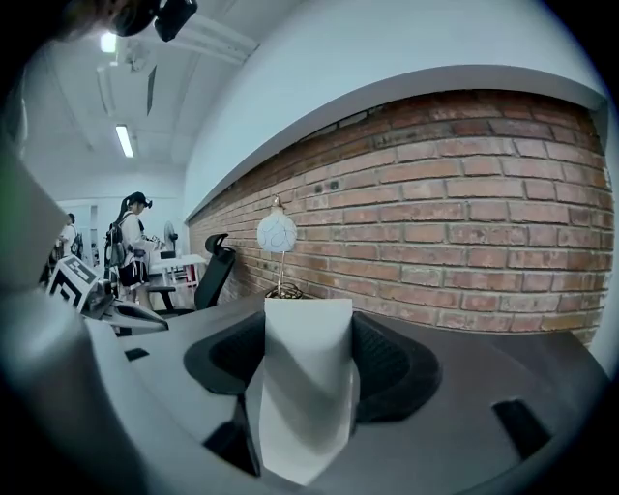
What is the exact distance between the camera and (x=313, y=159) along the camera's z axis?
53.1 cm

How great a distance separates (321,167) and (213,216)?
1.479 meters

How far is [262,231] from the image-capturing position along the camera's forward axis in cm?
41.6

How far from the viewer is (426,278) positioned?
0.323 metres

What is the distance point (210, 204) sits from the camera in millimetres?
1537

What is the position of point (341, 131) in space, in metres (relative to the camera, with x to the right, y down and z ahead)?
(0.117, -0.403, 0.441)

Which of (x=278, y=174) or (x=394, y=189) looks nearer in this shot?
(x=394, y=189)

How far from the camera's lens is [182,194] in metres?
3.016

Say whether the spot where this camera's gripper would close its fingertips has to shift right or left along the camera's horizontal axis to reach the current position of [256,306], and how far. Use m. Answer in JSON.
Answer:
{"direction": "left", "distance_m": 0.184}

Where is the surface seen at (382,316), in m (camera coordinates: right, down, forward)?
(0.229, 0.225, 0.402)

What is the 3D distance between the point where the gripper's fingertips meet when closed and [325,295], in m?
0.468

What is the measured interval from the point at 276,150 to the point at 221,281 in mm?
761

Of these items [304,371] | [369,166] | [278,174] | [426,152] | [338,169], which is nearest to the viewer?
[304,371]

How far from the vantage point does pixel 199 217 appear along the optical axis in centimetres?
202.5

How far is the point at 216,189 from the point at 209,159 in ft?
1.547

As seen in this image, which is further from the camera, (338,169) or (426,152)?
(338,169)

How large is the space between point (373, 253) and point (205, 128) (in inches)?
100.27

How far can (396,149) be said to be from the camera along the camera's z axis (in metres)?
0.340

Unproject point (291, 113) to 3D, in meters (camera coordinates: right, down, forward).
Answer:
(-0.061, -0.460, 0.410)

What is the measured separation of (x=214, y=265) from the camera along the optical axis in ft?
3.201

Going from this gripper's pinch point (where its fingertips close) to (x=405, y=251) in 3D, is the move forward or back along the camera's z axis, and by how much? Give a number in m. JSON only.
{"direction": "forward", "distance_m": 0.251}

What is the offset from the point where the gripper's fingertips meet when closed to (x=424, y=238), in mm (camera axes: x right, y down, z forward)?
(305, -69, 216)

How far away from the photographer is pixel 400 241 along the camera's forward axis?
36.4 centimetres

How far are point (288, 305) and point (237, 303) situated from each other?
53.4cm

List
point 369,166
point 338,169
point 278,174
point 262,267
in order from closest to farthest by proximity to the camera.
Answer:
point 369,166, point 338,169, point 278,174, point 262,267

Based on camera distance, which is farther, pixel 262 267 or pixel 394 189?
pixel 262 267

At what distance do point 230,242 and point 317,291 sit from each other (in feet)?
3.003
